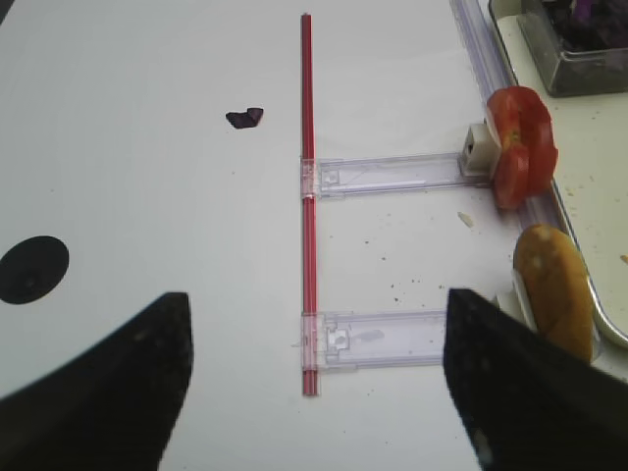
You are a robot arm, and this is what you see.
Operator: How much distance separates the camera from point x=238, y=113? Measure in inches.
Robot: Point x=238, y=113 sits about 18.2 in away.
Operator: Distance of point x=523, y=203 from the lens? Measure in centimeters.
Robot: Around 37.6 cm.
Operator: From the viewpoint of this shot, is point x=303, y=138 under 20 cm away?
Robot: No
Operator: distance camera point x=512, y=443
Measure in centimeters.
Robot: Estimated at 8.5 cm.
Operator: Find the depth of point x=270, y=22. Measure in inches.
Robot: Point x=270, y=22 sits about 21.0 in away.
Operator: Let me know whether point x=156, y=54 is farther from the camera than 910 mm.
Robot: No
